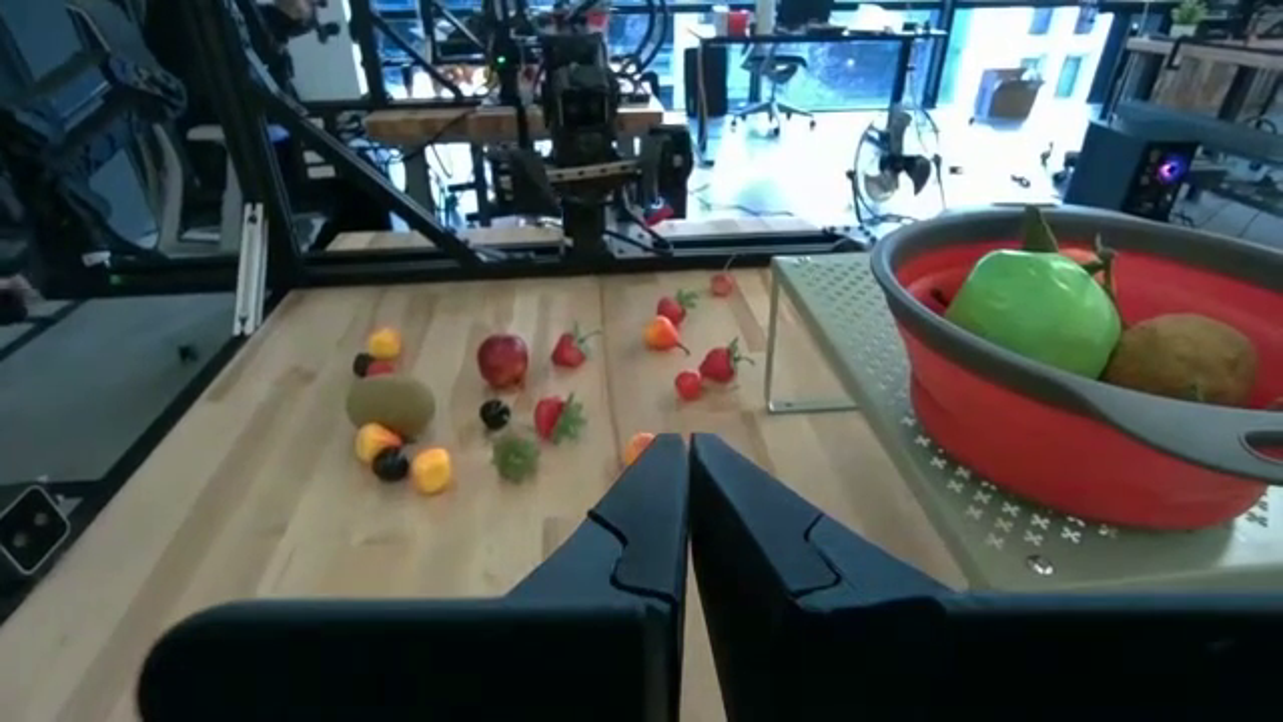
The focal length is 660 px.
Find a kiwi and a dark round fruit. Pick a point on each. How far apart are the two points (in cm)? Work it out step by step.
Kiwi: at (389, 400), depth ≈ 51.4 cm
Dark round fruit: at (496, 412), depth ≈ 53.4 cm
Offset across the image ≈ 8.1 cm
Depth offset = 53.4 - 51.4 = 2.0 cm
Distance = √(offset across the image² + depth offset²) = √(8.1² + 2.0²) = 8.3 cm
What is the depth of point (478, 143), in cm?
168.9
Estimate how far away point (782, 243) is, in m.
0.856
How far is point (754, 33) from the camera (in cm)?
355.0
